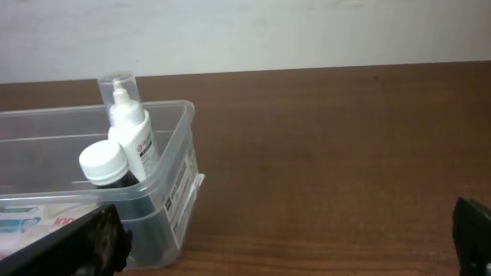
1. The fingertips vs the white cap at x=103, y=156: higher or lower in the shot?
The fingertips are lower in the shot.
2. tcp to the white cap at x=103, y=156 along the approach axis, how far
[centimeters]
I'd say 12 cm.
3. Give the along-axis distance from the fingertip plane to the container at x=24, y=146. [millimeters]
The container at x=24, y=146: 227 mm.
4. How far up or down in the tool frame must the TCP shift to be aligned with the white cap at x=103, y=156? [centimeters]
The gripper should go 6 cm down.
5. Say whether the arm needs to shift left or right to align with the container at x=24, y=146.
That's left.
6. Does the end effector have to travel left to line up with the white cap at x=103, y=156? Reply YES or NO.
YES
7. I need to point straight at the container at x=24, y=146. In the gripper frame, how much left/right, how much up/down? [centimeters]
Shift 28 cm left and 12 cm down.
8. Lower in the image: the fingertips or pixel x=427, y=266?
Pixel x=427, y=266 is lower in the image.
